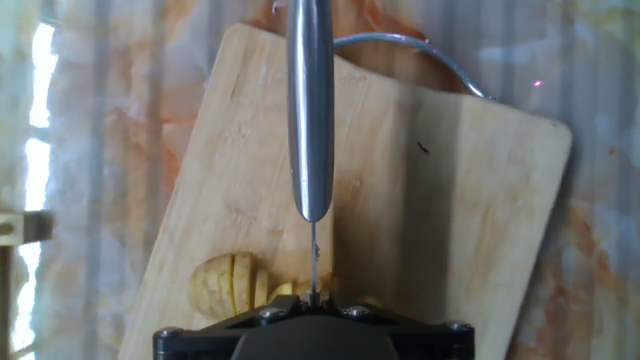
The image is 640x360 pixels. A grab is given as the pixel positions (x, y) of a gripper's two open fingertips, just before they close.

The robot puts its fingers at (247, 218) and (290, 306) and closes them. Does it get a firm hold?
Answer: No

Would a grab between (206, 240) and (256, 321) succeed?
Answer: Yes

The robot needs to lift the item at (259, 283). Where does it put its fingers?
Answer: [[211, 240], [242, 322]]

